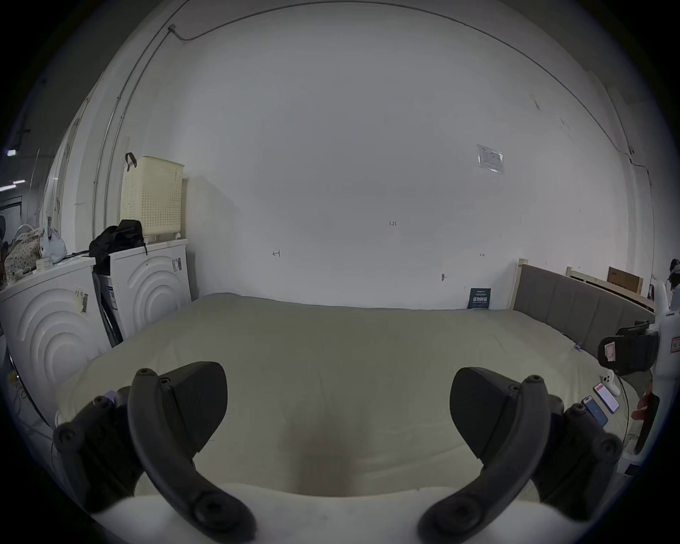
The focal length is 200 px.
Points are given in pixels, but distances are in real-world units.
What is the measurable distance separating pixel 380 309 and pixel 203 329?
2.836ft

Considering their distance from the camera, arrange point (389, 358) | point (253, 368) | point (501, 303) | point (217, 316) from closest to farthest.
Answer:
point (253, 368) < point (389, 358) < point (217, 316) < point (501, 303)

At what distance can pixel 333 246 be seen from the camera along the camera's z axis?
1.085m

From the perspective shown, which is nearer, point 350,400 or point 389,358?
point 350,400

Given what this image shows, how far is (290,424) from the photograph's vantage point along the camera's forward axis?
348 mm

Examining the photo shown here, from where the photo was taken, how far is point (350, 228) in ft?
3.482

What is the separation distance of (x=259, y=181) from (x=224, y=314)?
2.459ft

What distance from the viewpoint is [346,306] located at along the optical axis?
1152 millimetres

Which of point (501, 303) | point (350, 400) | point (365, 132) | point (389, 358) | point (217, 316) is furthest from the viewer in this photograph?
point (501, 303)

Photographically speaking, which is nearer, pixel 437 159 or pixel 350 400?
pixel 350 400

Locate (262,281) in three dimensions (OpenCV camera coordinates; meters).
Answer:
(-0.469, 0.053, 1.145)

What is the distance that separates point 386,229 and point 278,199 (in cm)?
62.1

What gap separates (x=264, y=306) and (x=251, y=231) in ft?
1.463

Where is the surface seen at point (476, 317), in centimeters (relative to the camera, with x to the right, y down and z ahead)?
(75.0, 24.8, 92.6)

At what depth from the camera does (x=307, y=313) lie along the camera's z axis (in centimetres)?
95.4

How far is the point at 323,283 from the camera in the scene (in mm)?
1130

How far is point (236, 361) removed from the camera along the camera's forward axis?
1.773 ft

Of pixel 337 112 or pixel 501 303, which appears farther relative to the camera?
pixel 501 303

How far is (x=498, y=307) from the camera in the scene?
44.01 inches

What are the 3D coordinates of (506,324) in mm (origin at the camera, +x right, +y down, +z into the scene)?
(881, 273, 809)

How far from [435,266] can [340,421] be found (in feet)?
3.210

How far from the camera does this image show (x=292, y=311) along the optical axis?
0.975 meters

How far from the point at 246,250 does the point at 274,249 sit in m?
0.182
